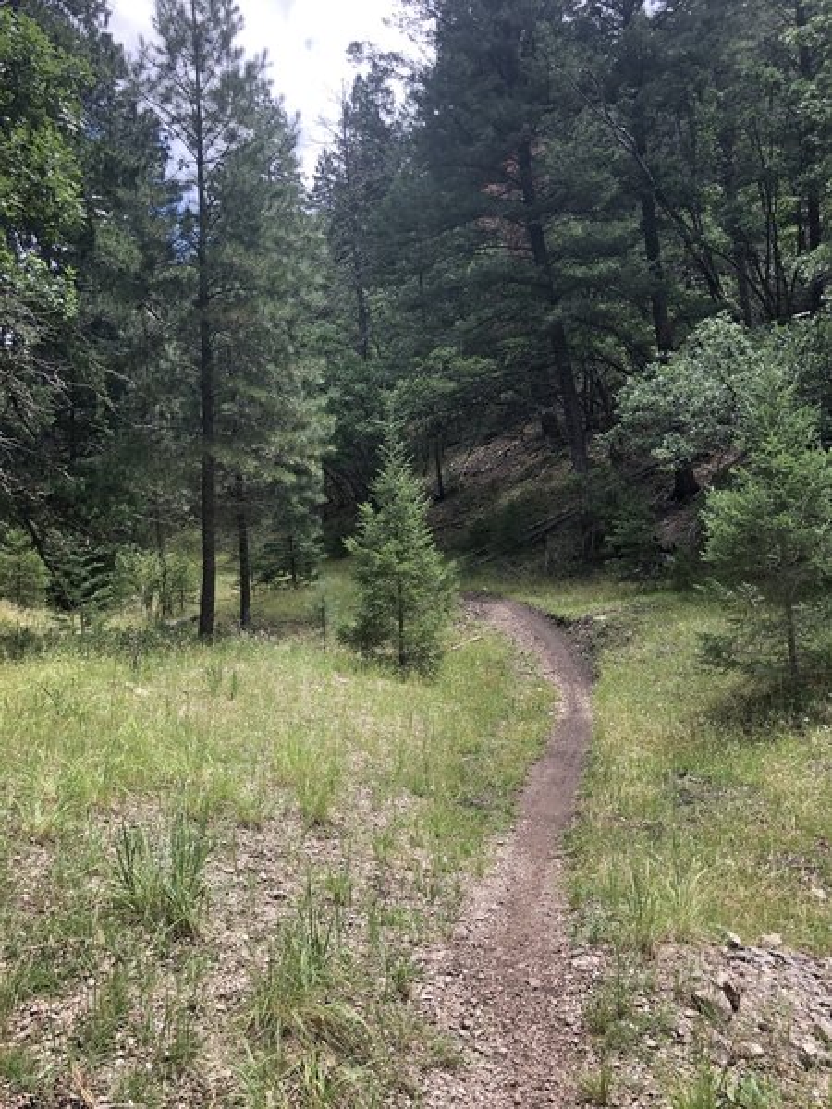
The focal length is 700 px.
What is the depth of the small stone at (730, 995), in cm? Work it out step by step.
Opposite edges: (720, 974), (739, 1008)
Actual size ≈ 22.6 cm
Size in the image = √((739 - 720)² + (1008 - 974)²) = 39 px
Depth = focal length × actual size / size in the image = 700 × 22.6 / 39 = 405.6 cm
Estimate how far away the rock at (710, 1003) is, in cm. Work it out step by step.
Opposite edges: (691, 1000), (734, 1009)
Actual size ≈ 24.7 cm
Size in the image = √((734 - 691)² + (1009 - 1000)²) = 44 px
Depth = focal length × actual size / size in the image = 700 × 24.7 / 44 = 393.0 cm
